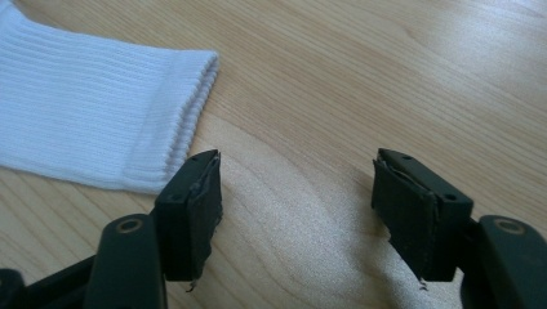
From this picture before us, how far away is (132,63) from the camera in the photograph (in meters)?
0.134

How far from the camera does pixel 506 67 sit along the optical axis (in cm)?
13.6

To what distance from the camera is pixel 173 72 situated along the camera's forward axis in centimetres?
12.7

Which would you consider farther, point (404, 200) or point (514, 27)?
point (514, 27)

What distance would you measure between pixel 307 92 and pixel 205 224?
0.081 m

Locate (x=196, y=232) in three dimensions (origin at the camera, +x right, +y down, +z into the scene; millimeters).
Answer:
(-19, 19, 69)

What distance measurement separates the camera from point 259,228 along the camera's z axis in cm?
10.4

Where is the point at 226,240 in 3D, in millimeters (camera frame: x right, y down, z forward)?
(-17, 32, 103)

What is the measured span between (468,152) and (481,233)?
6.9 centimetres

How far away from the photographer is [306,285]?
0.096 meters

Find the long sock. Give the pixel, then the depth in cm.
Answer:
[97, 121], 12.5 cm

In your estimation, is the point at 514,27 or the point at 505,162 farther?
the point at 514,27

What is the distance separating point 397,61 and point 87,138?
0.488 ft

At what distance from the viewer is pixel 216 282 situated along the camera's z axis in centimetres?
9.7

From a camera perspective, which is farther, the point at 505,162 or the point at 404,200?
the point at 505,162

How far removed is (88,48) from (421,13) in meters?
0.174

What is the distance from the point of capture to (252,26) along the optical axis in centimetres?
15.1

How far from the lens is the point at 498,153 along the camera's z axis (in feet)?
0.380
